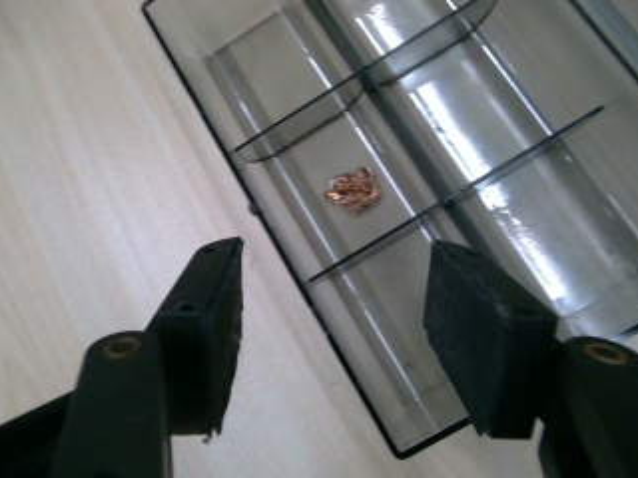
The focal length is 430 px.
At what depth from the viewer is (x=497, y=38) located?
18.7 cm

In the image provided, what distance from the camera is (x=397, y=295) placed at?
0.179 metres

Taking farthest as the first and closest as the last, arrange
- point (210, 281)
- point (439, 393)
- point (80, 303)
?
point (80, 303), point (439, 393), point (210, 281)

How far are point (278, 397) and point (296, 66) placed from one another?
14.6 cm

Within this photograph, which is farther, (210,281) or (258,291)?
(258,291)

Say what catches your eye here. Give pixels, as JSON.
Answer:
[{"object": "small chain", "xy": [353, 188]}]

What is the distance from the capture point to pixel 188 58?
205 millimetres

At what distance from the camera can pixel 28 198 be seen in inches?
8.15

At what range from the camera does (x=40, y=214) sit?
205mm

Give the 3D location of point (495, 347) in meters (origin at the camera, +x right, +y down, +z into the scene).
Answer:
(0.029, 0.018, 0.074)

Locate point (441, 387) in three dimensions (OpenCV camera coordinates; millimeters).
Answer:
(48, 58, 173)

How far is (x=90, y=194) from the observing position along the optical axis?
0.666 ft

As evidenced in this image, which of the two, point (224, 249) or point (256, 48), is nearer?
point (224, 249)

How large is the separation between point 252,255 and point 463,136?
0.103 m

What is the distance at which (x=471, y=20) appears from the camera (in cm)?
17.9

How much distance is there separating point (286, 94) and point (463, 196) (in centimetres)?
9.0

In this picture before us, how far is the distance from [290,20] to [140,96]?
0.081 metres

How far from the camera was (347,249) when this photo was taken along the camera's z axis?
184mm
